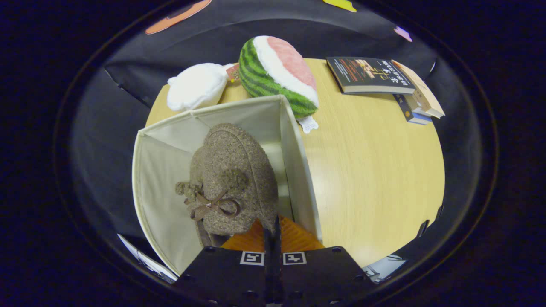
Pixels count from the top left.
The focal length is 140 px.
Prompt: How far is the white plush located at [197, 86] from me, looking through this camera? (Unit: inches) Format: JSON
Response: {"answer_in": 8.3}

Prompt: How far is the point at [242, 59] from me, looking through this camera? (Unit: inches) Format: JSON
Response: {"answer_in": 8.1}

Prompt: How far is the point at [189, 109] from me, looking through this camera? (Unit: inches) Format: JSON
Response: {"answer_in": 9.0}

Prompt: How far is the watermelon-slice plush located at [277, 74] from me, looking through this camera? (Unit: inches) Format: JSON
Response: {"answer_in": 7.4}

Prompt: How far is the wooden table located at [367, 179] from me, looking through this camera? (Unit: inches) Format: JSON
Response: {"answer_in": 9.8}

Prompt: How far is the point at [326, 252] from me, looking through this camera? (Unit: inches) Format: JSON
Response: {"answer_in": 2.3}

